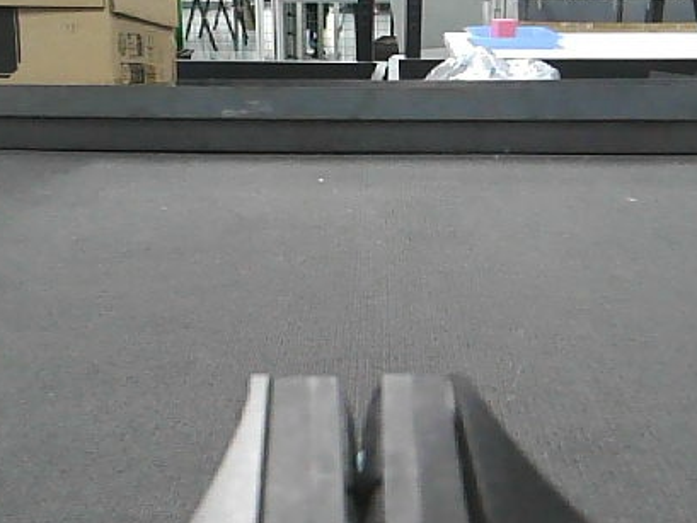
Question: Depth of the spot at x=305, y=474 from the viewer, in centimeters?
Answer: 9.4 cm

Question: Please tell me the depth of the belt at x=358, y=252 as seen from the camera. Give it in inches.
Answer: 26.1 in

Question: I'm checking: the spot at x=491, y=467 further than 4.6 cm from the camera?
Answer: Yes

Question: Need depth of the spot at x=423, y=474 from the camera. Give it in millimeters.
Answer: 93 mm

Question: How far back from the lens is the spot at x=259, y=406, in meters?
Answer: 0.107 m

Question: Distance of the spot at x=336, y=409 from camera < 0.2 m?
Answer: Yes

